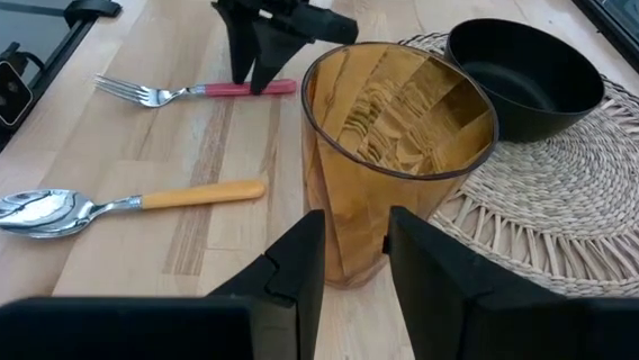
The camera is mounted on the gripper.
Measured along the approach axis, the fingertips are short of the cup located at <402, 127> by 11.8 cm.
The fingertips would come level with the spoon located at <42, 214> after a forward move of 12.6 cm.
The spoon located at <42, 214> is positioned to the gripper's left.
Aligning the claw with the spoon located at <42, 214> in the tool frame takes 20.3 cm to the left and 6.9 cm down.
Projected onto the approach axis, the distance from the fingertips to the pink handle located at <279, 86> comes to 29.6 cm.
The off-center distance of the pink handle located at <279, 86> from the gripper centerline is 5.2 cm to the left.
